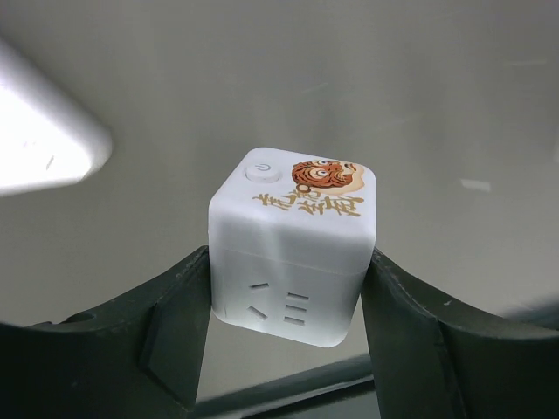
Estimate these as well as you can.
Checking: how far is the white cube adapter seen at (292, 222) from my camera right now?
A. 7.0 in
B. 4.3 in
B
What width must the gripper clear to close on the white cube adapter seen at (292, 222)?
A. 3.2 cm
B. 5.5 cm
B
